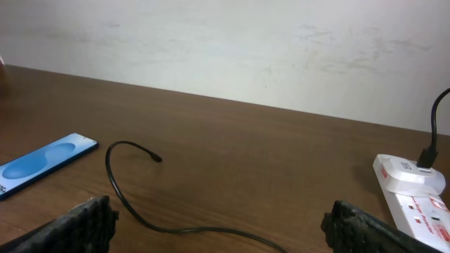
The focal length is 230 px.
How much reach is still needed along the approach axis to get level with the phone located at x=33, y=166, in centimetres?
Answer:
About 22.8 cm along the axis.
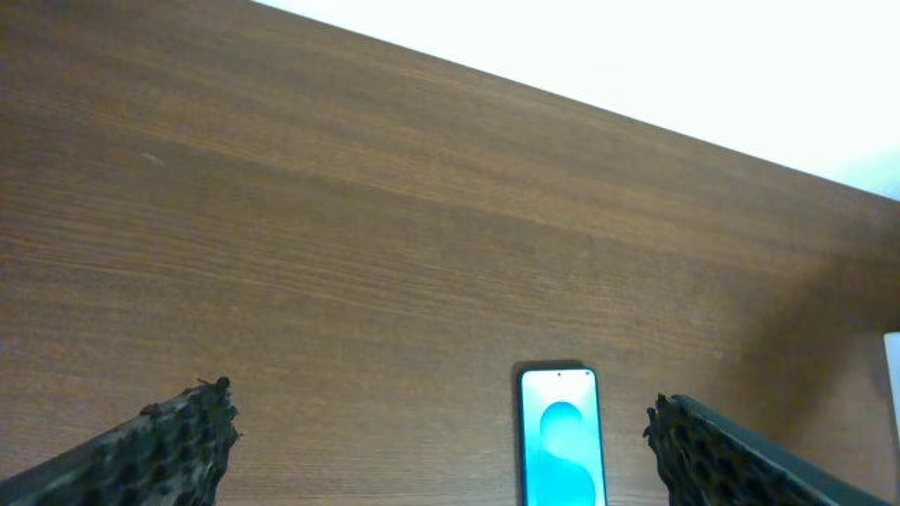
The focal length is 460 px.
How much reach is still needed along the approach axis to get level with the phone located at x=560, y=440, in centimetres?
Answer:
About 20.9 cm along the axis.
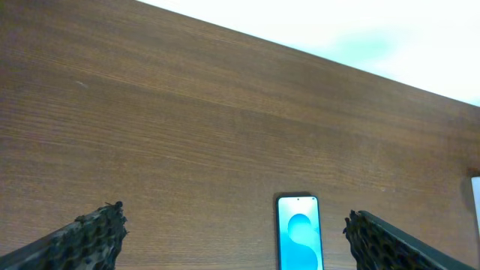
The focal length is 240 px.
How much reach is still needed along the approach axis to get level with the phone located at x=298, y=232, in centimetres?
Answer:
About 21.2 cm along the axis.
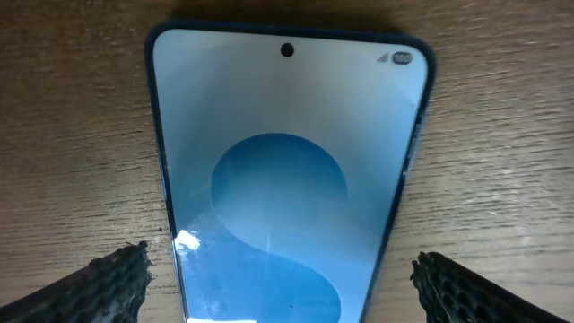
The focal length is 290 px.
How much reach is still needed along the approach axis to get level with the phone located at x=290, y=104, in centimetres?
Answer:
About 1.6 cm along the axis.
